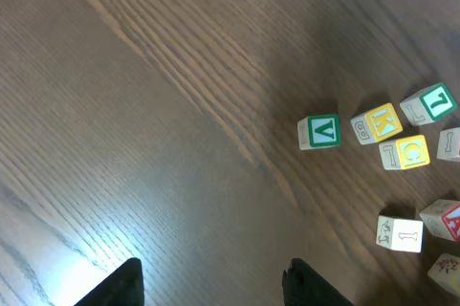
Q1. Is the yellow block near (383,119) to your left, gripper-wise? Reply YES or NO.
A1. NO

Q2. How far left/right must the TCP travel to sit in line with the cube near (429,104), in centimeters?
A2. right: 21.4

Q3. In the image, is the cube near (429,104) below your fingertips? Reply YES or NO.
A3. NO

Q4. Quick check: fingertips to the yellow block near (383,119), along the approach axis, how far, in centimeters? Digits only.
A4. 21.9

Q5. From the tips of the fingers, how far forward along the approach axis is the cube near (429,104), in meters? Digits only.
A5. 0.227

